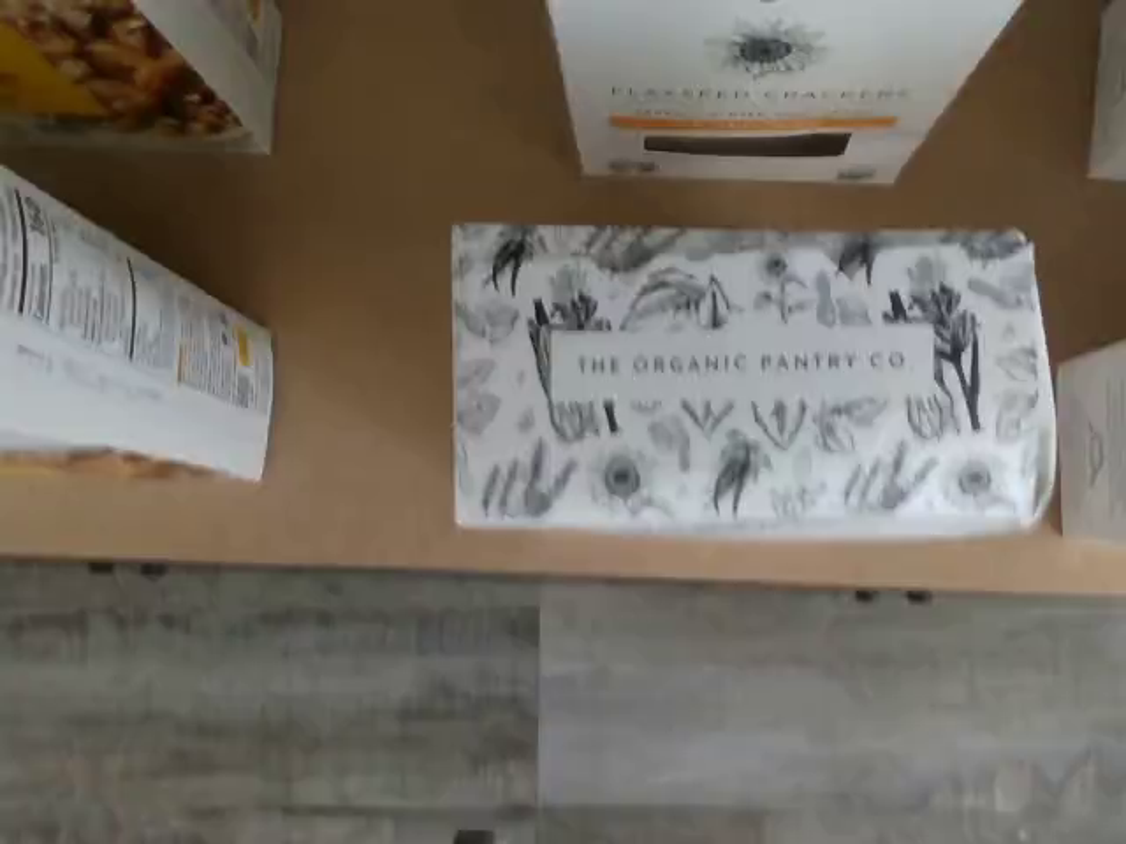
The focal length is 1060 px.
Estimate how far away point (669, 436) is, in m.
0.216
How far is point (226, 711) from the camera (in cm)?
47.1
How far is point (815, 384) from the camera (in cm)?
21.3
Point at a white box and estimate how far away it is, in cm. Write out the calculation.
Pixel: (706, 88)
Opposite edges: (567, 91), (956, 91)
Size in pixels = 956 - 567 = 389 px
Real size ≈ 11.7 cm
Depth = focal length * real size / size in pixels = 1060 * 11.7 / 389 = 31.9 cm
